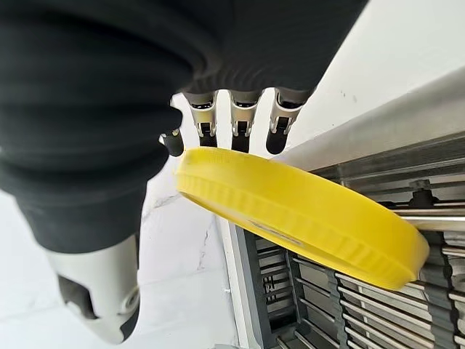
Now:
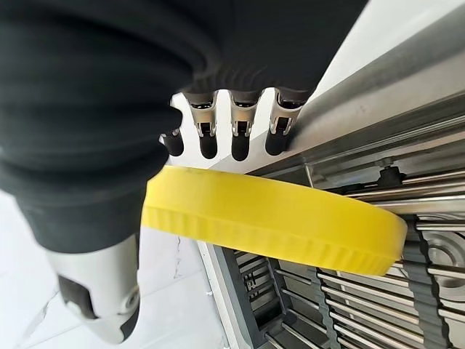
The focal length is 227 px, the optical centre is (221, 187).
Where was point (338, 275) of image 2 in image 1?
[360, 291]
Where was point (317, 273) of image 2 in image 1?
[337, 286]
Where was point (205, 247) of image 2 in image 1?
[230, 245]
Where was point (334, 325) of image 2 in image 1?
[348, 341]
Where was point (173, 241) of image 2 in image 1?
[201, 233]
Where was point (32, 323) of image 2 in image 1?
hidden
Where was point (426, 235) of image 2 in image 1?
[451, 261]
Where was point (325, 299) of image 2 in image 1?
[342, 314]
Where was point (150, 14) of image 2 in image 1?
on the gripper
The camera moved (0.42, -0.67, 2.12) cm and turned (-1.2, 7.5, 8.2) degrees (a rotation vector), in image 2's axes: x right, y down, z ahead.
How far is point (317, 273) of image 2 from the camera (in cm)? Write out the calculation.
In image 1: (337, 286)
Lens distortion: small
Corrected for the turn = (337, 286) rotated by (1.2, -7.5, -8.2) degrees = (312, 261)
Disparity in y = 261 − 273 = -12 px
Pixels from centre = 261 − 187 = 74 px
Depth = (focal length × move down − pixels from centre × move ahead) ÷ disparity = (227 × (-0.67) − 74 × 2.12) ÷ (-12) = (-152.09 − 156.88) ÷ (-12) = -308.97 ÷ (-12) = 25.7 cm
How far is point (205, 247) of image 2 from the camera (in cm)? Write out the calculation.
In image 1: (230, 245)
Lens distortion: small
Corrected for the turn = (230, 245) rotated by (1.2, -7.5, -8.2) degrees = (208, 240)
Disparity in y = 240 − 247 = -7 px, too small to triangulate
Depth by eye ≈ 44.1 cm
